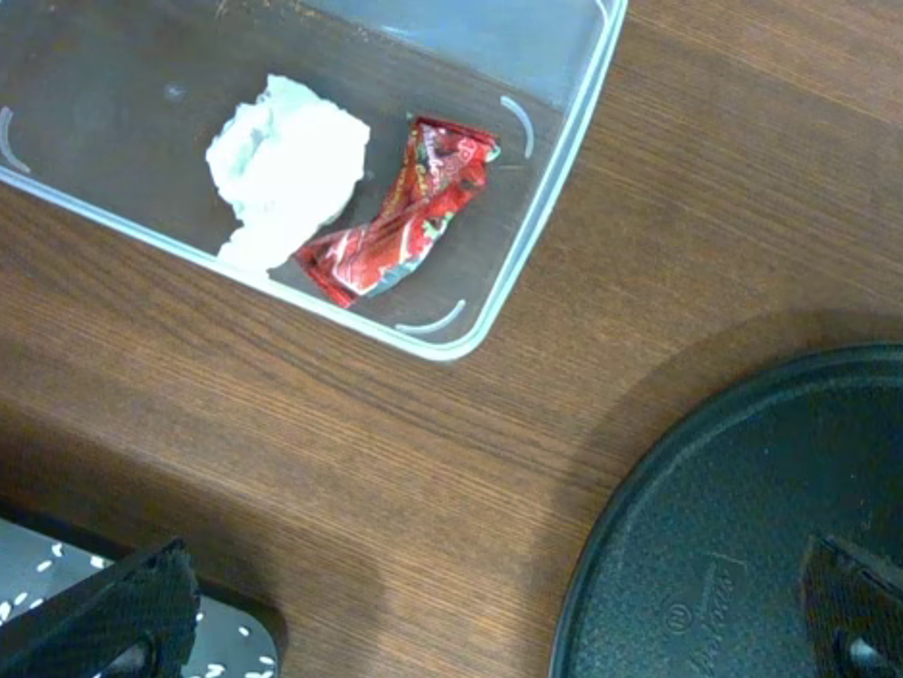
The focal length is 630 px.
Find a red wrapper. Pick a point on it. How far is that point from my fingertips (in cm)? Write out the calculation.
Where the fingertips would meet: pixel (495, 569), depth ≈ 9.5 cm
Red wrapper: pixel (357, 260), depth ≈ 29.7 cm
Forward = object depth - fingertip depth = 29.7 - 9.5 = 20.2 cm
Right of the fingertips ≈ -6.8 cm
Down from the fingertips ≈ -7.5 cm
Distance = √(forward² + right² + down²) = √(20.2² + (-6.8)² + (-7.5)²) = 22.6 cm
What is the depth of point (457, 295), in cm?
33.1
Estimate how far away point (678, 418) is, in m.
0.327
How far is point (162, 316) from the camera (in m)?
0.322
